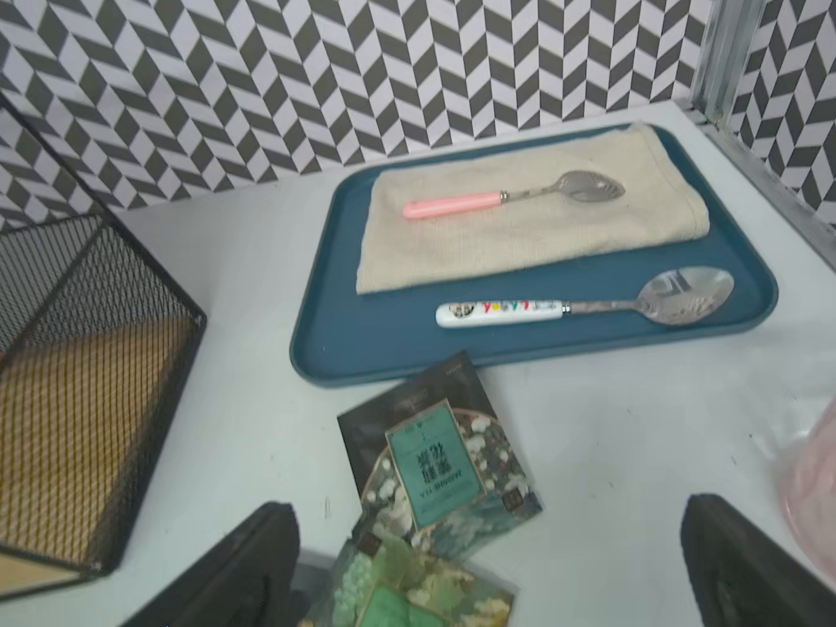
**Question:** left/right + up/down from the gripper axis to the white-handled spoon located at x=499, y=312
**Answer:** 1.0 inches right, 2.2 inches down

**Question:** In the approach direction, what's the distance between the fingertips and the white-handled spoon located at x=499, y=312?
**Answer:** 6.8 inches

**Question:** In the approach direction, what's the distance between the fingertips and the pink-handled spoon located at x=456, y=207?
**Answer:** 11.0 inches

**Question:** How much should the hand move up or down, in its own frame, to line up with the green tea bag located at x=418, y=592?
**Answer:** 4.1 inches down

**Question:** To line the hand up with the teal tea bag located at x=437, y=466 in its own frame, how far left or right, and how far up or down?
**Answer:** 0.5 inches left, 3.5 inches down

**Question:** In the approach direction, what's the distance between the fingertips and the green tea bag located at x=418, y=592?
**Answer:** 1.5 inches

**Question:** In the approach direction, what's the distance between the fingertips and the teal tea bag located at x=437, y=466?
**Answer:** 3.4 inches

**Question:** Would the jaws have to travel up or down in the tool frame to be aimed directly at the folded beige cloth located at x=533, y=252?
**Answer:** down

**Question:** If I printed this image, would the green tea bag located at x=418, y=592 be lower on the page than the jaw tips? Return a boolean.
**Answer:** true

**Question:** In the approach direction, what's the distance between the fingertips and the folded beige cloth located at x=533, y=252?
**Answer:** 8.7 inches

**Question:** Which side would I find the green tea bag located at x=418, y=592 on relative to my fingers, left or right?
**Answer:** left

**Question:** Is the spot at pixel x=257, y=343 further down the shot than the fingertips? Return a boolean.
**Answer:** false

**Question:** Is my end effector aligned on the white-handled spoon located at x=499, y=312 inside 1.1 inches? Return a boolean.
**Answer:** false

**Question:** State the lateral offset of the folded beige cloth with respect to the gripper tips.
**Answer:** 2.2 inches right

